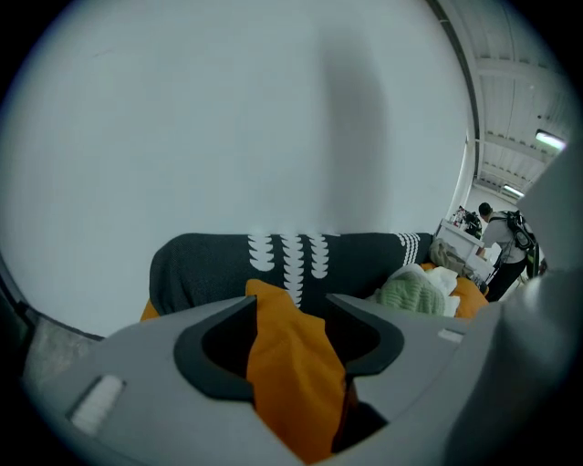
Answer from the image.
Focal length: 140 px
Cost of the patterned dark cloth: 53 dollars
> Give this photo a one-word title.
Fabrics
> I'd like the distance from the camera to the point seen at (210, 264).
Close to 20.0 centimetres.
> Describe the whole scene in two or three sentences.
A wide-angle view shows dark fabric with white leaf-like patterns and some orange cloth in front of a large pale wall, with grey and black gripper parts in the foreground. On the right, a bundle of green and white fabric lies near the orange cloth. Farther back, a person in a dark cap stands under ceiling lights.
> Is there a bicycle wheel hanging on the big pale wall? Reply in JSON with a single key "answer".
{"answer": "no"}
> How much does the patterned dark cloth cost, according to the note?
The patterned dark cloth costs 53 dollars.
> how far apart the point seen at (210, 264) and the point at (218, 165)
~16.0 centimetres
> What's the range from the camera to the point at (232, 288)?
About 20.1 centimetres from the camera.
